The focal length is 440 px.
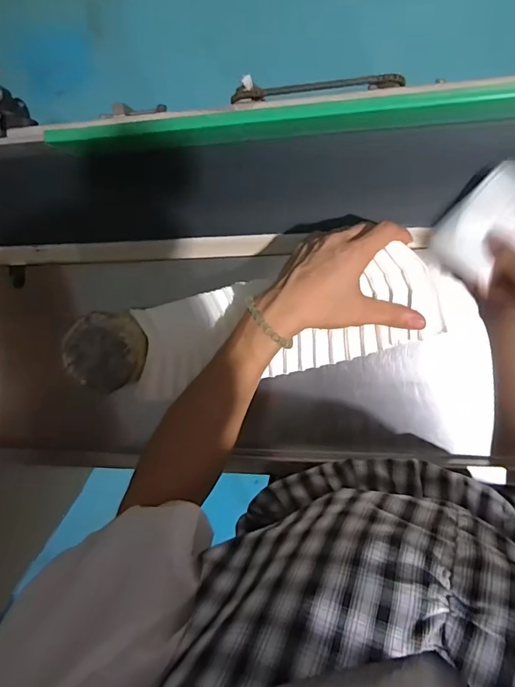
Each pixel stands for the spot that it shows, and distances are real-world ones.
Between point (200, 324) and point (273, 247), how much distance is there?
0.13 metres

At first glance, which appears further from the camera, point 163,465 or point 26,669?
point 163,465

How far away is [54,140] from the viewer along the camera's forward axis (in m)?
0.45

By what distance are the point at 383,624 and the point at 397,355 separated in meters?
0.29

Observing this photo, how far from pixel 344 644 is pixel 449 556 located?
8.7 centimetres

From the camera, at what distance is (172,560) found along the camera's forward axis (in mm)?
287

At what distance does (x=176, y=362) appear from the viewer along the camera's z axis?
45.2 cm

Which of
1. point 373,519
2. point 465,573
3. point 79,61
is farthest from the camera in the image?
point 79,61

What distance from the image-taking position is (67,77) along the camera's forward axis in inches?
58.36

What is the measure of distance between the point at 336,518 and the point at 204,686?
0.13 meters

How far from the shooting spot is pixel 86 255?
21.76 inches

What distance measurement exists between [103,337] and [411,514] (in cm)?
31.4

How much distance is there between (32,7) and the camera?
1.48 metres

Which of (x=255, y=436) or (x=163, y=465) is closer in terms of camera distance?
(x=163, y=465)

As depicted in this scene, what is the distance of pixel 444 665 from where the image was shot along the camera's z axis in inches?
8.71

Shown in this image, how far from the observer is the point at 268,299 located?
0.36 meters

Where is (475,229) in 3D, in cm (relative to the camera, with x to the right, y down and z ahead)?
(21.2, -11.1, 40.9)

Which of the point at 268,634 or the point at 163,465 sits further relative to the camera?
the point at 163,465

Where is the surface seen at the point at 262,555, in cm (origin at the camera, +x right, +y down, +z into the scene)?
(0.4, 14.1, 29.8)

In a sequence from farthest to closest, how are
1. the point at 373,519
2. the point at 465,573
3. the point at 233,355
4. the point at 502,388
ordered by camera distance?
1. the point at 502,388
2. the point at 233,355
3. the point at 373,519
4. the point at 465,573

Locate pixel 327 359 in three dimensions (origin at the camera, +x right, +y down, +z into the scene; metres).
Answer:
(0.068, 0.015, 0.420)

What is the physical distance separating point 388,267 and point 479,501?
0.736ft

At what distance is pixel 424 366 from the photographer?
46.8 centimetres
